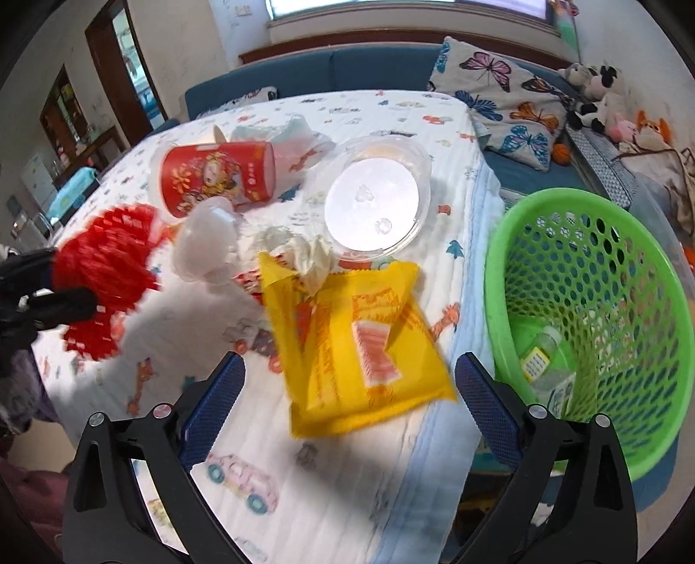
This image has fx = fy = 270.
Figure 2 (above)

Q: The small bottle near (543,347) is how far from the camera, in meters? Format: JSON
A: {"estimate_m": 0.294}
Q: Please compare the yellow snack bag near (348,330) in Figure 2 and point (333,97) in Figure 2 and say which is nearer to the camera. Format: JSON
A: {"estimate": "yellow snack bag near (348,330) in Figure 2"}
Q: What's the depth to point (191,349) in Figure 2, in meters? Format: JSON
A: {"estimate_m": 0.162}
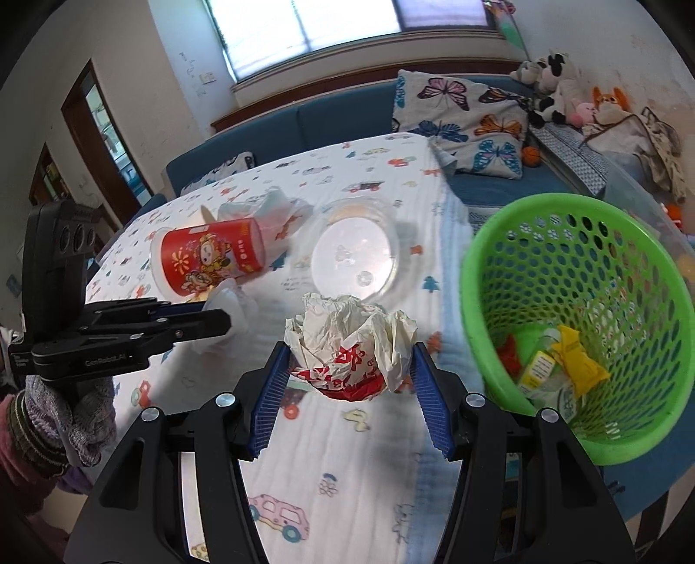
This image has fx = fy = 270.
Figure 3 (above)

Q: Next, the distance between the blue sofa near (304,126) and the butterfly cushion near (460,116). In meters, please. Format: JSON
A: {"estimate_m": 0.737}
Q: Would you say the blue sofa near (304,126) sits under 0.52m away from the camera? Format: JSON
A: {"estimate": false}
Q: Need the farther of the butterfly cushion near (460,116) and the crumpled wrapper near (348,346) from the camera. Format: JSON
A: {"estimate": "butterfly cushion"}
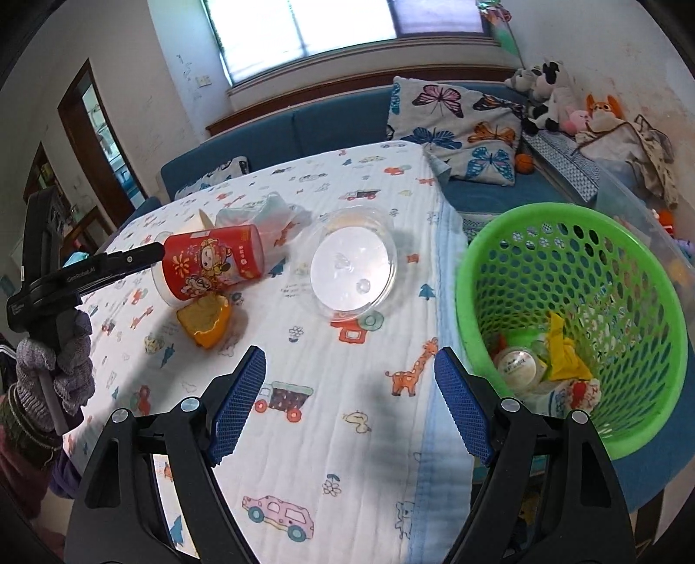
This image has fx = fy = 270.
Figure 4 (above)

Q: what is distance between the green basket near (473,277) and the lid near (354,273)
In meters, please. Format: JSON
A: {"estimate_m": 0.102}
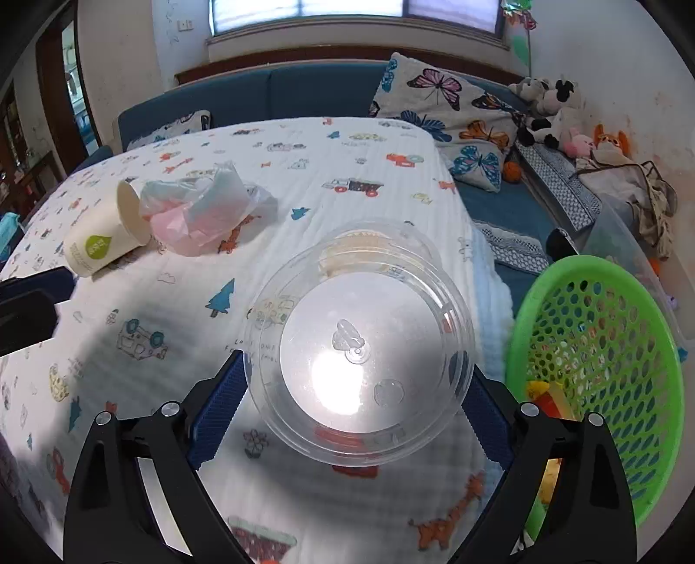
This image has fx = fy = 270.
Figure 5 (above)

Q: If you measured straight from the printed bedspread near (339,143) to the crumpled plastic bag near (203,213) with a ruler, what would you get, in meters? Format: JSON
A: {"estimate_m": 0.219}
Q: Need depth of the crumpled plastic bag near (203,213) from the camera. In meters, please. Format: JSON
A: {"estimate_m": 0.163}
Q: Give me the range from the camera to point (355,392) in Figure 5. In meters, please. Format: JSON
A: {"estimate_m": 0.102}
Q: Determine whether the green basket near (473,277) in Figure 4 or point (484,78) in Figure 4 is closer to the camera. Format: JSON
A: {"estimate": "green basket near (473,277) in Figure 4"}
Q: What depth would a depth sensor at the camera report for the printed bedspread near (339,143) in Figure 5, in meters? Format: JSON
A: {"estimate_m": 0.316}
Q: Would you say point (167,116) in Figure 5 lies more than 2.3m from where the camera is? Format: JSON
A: {"estimate": false}
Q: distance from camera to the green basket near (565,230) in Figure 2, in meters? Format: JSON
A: {"estimate_m": 0.218}
